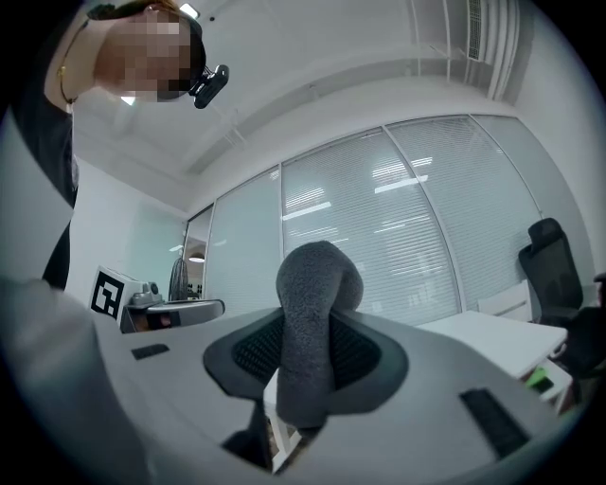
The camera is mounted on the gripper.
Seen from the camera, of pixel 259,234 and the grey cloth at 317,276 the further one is pixel 259,234.
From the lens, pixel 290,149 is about 1.337m away.
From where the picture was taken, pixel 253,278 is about 1.066m away.
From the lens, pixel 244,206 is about 1.362m away.
